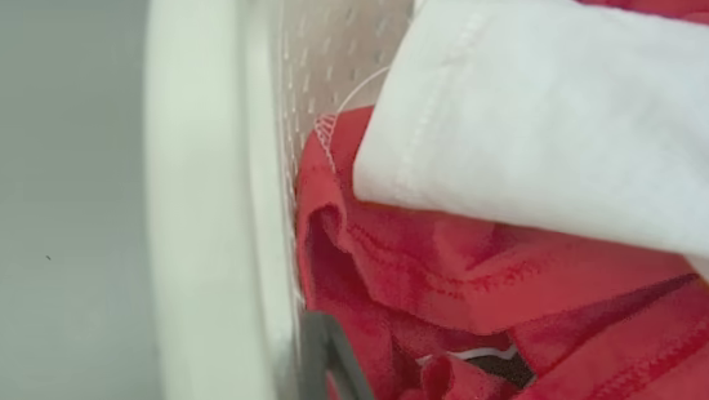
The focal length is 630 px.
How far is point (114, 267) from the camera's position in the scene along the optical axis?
29.1 centimetres

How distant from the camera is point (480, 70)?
0.478 ft

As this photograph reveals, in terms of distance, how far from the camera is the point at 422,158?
14.6cm

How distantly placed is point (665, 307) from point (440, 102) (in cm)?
8.1

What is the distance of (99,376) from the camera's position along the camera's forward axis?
0.268 meters

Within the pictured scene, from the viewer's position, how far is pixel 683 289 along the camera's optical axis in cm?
16.9

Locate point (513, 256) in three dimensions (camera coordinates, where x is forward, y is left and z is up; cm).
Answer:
(16.1, -3.9, -1.4)

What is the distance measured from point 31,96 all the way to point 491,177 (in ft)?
0.880

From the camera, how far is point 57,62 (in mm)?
324

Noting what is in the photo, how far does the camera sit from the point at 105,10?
1.091ft

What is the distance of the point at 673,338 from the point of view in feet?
0.549

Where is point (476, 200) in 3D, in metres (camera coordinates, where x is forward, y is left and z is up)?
(0.144, -0.026, 0.000)

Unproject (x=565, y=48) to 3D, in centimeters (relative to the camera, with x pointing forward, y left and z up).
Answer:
(14.3, -4.3, 3.1)

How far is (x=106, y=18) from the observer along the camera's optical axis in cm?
33.2
